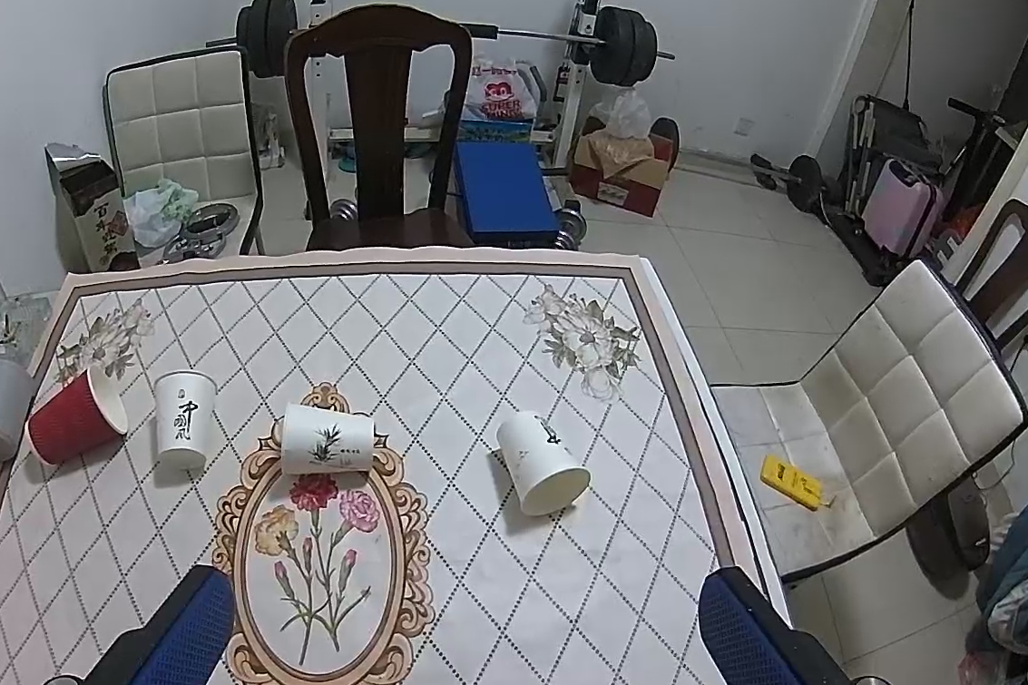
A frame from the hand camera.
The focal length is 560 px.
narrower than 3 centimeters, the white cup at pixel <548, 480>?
no
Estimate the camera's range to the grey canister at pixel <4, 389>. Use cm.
49.6
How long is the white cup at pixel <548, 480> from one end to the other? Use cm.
10.1
